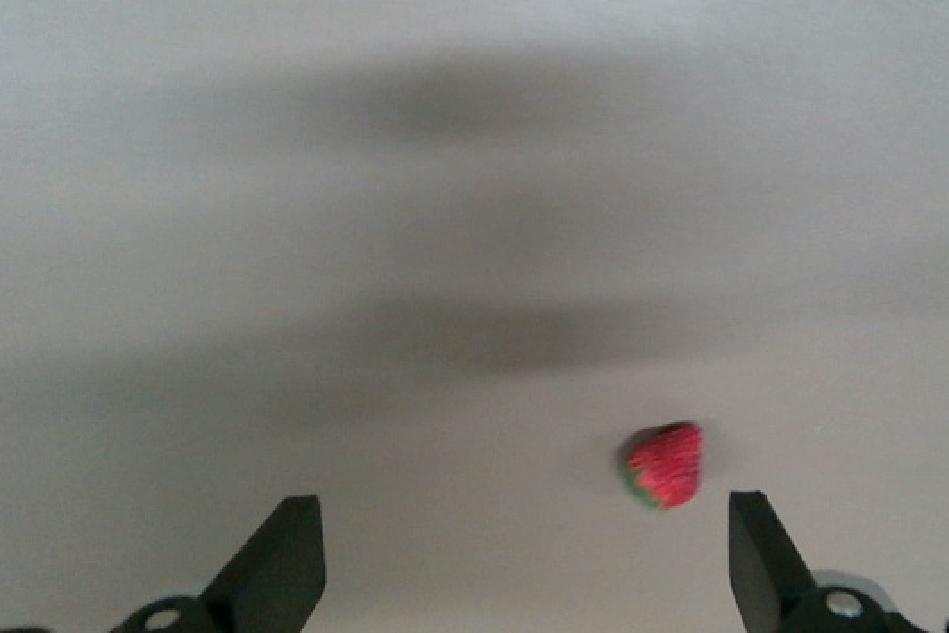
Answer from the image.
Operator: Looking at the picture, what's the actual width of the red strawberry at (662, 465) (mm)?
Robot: Just about 33 mm.
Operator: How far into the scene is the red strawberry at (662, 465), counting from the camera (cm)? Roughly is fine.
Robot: 30 cm from the camera.
